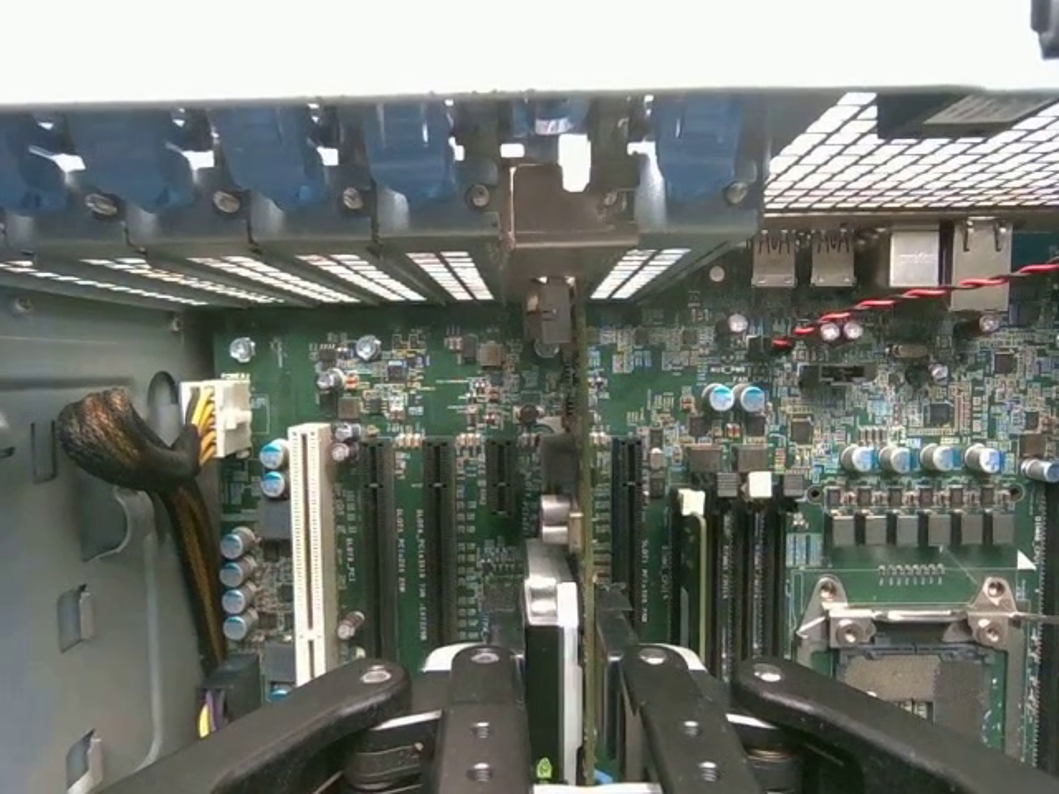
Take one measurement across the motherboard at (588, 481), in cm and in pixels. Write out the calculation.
Actual size ≈ 26.0 cm
Edges: (253, 453), (1043, 519)
Size in the image = √((1043 − 253)² + (519 − 453)²) = 793 px
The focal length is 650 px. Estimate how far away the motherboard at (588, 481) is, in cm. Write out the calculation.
Distance from the camera = focal length × actual size / size in the image = 650 × 26.0 / 793 = 21.3 cm
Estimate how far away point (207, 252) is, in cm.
11.2
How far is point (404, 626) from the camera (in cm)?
21.8
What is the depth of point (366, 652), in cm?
21.7
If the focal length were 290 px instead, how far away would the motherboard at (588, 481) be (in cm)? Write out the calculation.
Distance from the camera = focal length × actual size / size in the image = 290 × 26.0 / 793 = 9.5 cm
